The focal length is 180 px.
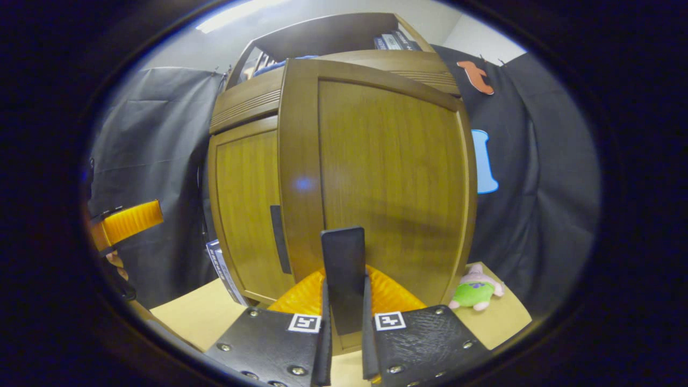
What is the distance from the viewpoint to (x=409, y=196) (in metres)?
0.18

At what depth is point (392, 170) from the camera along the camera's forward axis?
172mm

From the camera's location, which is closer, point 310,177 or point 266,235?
point 310,177

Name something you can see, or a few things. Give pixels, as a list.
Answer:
- small plush toy (476, 293)

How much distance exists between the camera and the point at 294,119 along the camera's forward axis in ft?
0.45

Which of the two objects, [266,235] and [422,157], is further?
[266,235]

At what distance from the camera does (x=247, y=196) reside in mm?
292

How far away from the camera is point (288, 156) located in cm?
14.0

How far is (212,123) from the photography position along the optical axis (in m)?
0.29

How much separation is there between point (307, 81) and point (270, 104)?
0.17m

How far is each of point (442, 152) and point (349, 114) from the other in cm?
13.6

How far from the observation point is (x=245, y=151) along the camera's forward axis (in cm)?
28.2

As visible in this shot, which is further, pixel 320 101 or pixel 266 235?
pixel 266 235

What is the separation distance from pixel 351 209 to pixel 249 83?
0.40 m

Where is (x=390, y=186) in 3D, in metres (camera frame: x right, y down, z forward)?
(0.047, -0.013, 0.173)

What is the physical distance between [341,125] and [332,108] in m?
0.02

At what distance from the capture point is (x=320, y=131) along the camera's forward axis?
146 millimetres

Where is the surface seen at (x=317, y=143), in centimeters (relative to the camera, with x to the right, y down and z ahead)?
(-2.4, -5.5, 14.6)
